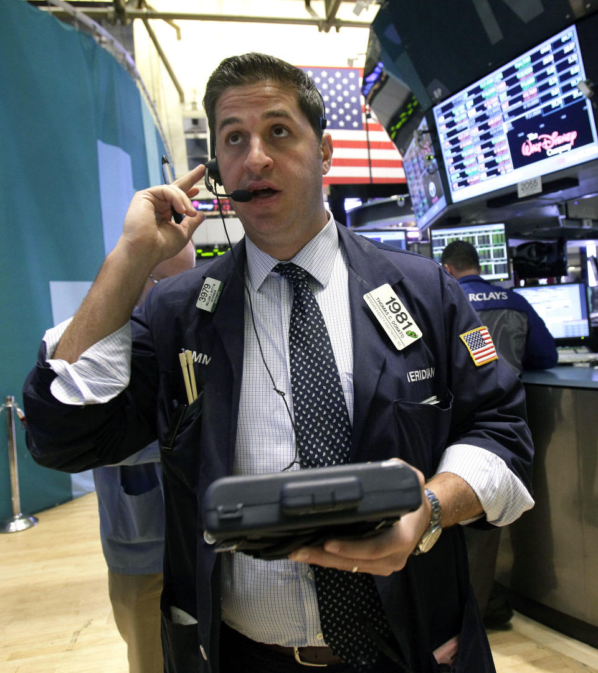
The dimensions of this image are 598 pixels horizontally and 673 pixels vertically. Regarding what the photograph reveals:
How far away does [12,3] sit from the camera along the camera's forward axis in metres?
3.94

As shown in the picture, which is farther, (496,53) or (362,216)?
(362,216)

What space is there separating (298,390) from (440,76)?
3.00m

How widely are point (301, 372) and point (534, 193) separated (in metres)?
2.40

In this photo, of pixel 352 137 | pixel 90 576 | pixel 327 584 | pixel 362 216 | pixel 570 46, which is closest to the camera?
pixel 327 584

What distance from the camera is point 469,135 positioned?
3201mm

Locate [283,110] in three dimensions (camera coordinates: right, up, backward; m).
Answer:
(-0.03, 0.47, -1.07)

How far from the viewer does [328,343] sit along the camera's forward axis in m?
1.04

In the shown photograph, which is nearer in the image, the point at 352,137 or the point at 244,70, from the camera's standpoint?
the point at 244,70

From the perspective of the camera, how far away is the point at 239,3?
8.02m

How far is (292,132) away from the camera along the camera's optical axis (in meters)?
1.09

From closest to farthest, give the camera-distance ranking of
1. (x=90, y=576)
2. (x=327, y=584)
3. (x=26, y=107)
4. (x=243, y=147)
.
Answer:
(x=327, y=584) → (x=243, y=147) → (x=90, y=576) → (x=26, y=107)

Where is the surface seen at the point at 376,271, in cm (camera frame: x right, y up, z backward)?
(17, 14, -112)

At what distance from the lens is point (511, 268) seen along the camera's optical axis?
3.97 meters

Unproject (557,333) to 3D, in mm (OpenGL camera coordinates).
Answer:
(1919, 25, -3795)

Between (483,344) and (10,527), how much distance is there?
159 inches

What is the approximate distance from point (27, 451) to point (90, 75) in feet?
11.0

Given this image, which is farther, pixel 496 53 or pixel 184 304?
pixel 496 53

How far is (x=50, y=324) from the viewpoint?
13.8ft

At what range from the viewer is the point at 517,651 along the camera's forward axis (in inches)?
93.0

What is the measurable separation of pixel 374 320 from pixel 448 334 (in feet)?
0.54

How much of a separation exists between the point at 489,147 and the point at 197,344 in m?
2.66

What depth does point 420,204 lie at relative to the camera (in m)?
4.39
